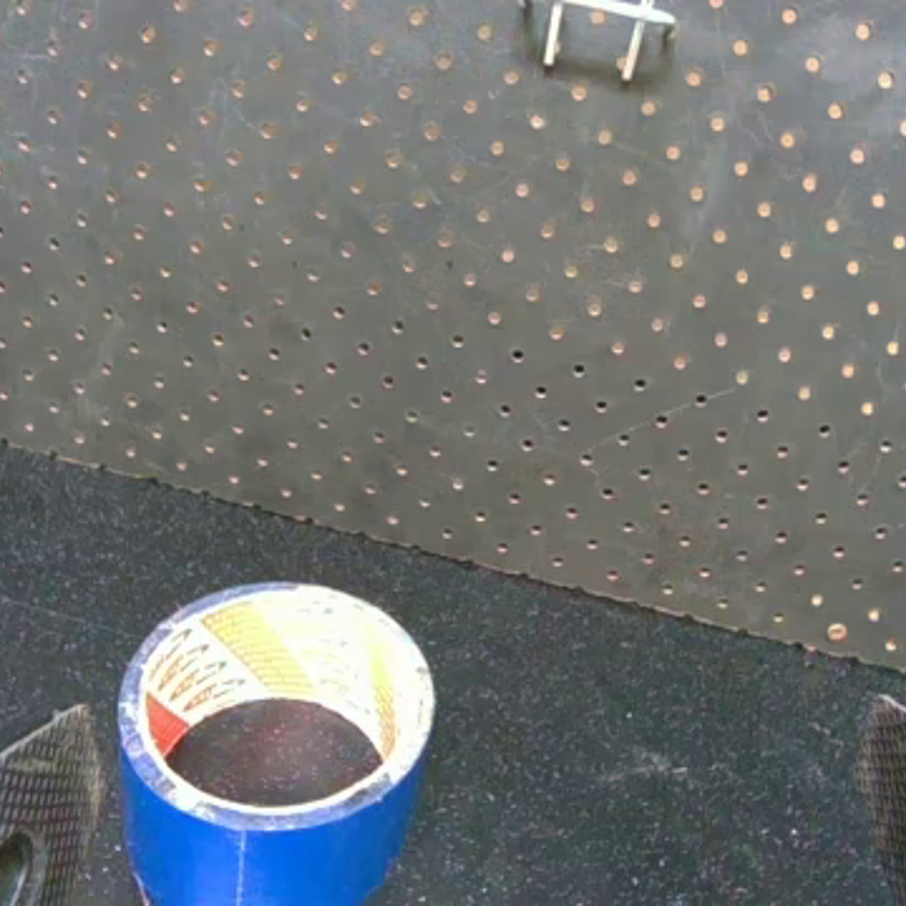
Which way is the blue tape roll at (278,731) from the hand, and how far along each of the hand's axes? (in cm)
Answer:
7.3 centimetres left, 14.2 centimetres down, 13.1 centimetres forward
